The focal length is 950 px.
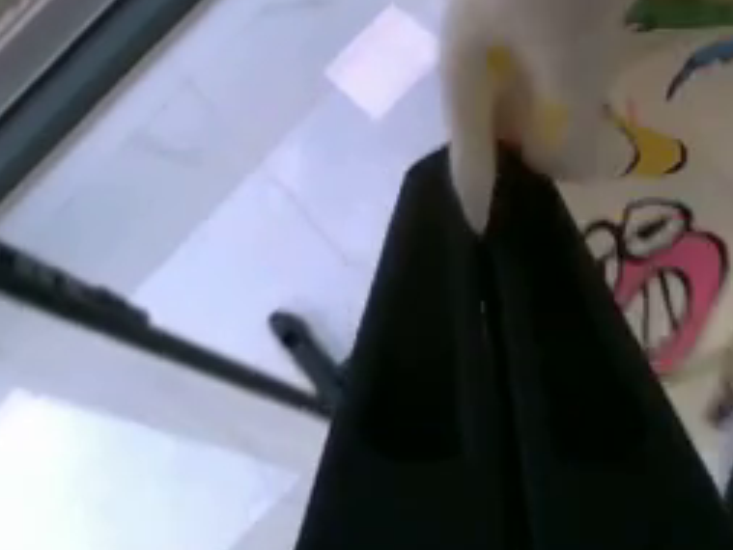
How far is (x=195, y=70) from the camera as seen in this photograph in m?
1.394

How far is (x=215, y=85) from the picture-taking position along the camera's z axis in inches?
53.85

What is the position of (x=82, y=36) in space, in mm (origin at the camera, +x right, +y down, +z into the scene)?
(-459, -385, 1497)

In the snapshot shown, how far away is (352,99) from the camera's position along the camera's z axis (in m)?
1.263

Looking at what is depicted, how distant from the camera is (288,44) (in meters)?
1.335

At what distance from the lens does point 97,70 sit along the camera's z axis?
1463 millimetres

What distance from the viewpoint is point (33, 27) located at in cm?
145.2

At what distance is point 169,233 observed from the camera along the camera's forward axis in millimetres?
1329

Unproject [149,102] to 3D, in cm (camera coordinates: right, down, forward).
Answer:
(-33.1, -26.1, 141.5)

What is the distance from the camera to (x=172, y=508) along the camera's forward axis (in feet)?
3.961

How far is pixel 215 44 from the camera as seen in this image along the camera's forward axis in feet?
4.571

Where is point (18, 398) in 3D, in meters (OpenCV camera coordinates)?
(-0.493, 0.172, 1.359)
